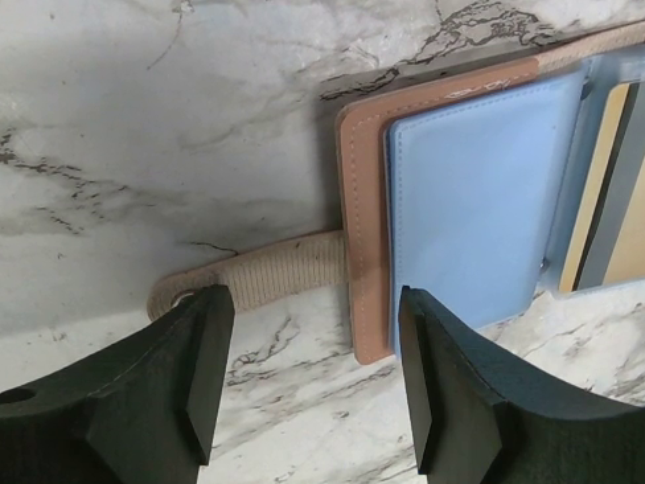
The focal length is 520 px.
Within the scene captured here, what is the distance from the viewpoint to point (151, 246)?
0.140m

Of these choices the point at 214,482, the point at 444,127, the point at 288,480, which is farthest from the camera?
the point at 288,480

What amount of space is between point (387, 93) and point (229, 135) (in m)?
0.041

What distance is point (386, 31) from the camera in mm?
124

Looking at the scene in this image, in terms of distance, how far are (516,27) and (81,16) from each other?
10.5 cm

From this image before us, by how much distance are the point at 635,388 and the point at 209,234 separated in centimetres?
29.8

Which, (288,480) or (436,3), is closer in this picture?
(436,3)

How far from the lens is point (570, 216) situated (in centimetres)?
17.1

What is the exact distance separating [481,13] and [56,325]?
14.1 centimetres

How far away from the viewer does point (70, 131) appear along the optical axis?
0.115 m

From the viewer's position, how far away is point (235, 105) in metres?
0.123

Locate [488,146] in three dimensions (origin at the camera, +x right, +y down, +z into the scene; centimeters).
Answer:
(4.6, -2.6, 14.0)

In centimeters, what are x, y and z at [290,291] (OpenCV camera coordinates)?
(-1.0, 1.5, 16.3)

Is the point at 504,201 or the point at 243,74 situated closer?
the point at 243,74

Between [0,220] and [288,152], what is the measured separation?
0.230 feet

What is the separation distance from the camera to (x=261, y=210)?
0.473ft

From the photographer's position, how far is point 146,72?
0.369ft

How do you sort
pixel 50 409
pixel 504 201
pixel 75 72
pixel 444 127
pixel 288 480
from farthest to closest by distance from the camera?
pixel 288 480 > pixel 504 201 > pixel 444 127 > pixel 75 72 > pixel 50 409

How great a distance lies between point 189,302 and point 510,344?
160 millimetres

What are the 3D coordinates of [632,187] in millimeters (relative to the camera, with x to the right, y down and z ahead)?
(102, -18, 166)

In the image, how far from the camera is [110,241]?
135 millimetres

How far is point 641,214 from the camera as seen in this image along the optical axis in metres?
0.175
